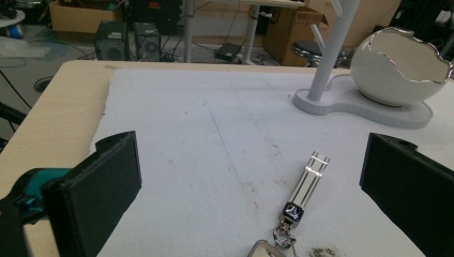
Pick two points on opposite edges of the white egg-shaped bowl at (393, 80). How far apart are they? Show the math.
Real size: about 12.7 cm
Edges: (358, 48), (436, 91)
Size in the image = sqrt((436 - 358)^2 + (91 - 48)^2) = 89 px
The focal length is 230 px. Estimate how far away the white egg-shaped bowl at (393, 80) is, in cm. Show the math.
Depth = focal length * real size / size in the image = 230 * 12.7 / 89 = 32.8 cm
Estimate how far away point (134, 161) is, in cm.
8.6
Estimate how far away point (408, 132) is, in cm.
34.9
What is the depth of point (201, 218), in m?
0.19
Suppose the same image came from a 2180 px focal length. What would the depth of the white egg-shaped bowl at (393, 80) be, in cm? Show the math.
Depth = focal length * real size / size in the image = 2180 * 12.7 / 89 = 311.1 cm
